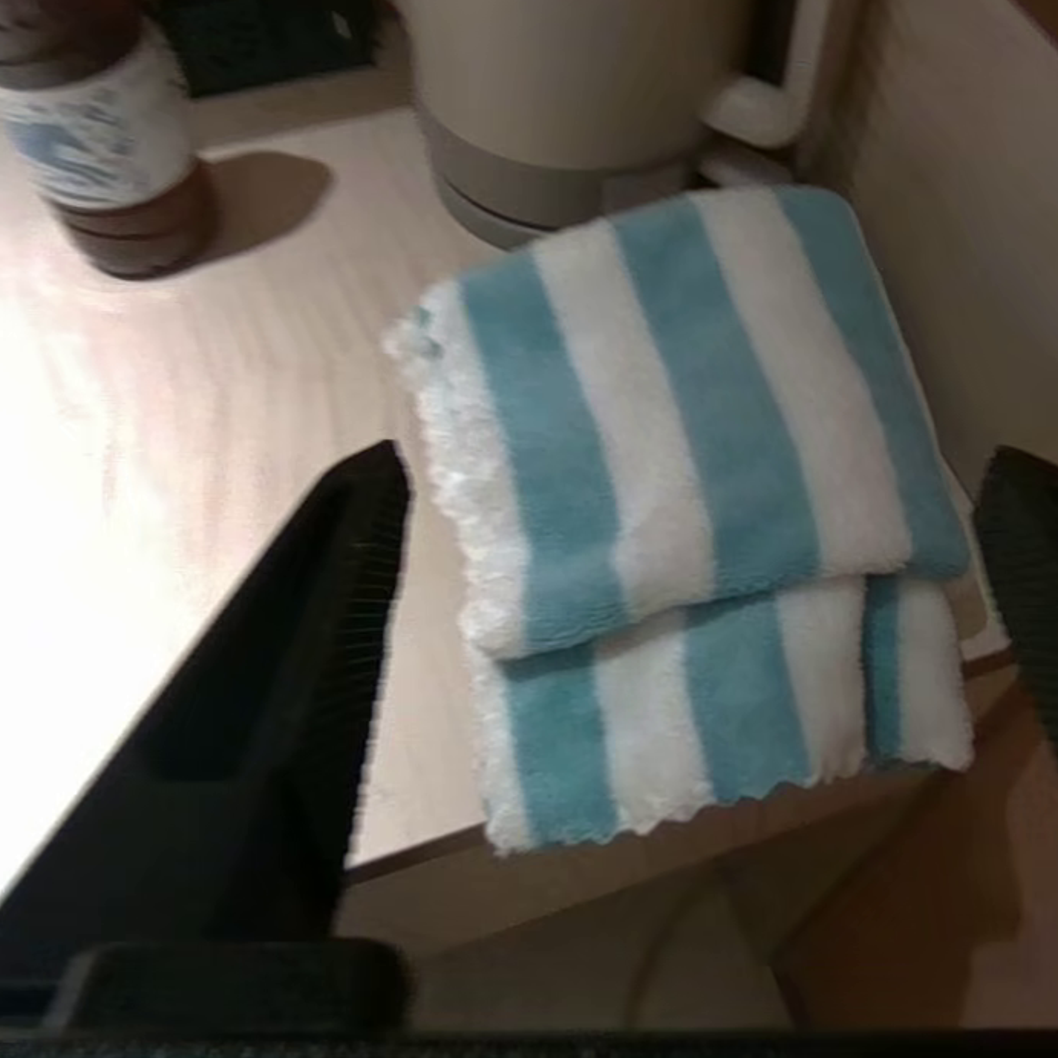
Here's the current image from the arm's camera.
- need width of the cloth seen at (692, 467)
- 15.8 cm.
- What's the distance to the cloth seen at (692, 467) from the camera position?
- 29.7 cm.
